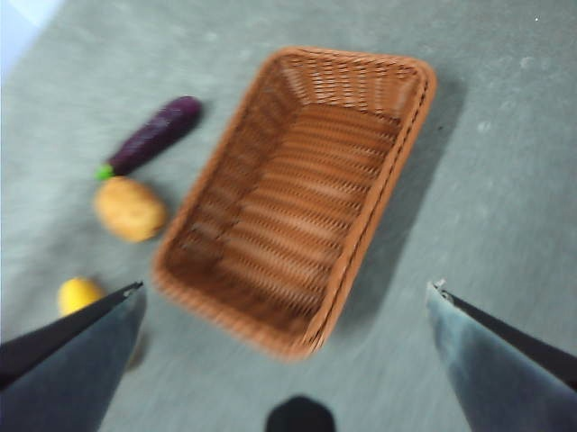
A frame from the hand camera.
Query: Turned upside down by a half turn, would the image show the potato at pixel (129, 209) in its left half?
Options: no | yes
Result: no
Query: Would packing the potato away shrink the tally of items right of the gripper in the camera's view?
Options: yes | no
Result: no
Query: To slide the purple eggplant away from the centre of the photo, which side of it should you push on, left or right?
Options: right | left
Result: right
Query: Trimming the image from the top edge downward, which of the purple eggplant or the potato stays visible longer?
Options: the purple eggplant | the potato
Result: the potato
